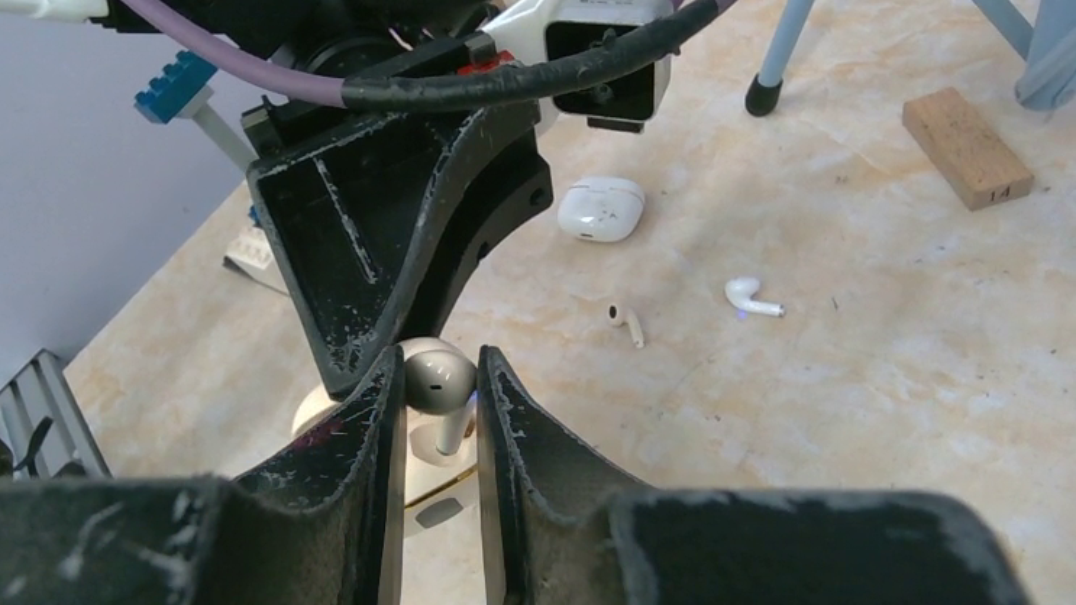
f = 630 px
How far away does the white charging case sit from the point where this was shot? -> 397 millimeters
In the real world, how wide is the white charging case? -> 52 millimeters
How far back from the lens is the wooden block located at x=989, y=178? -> 303 millimeters
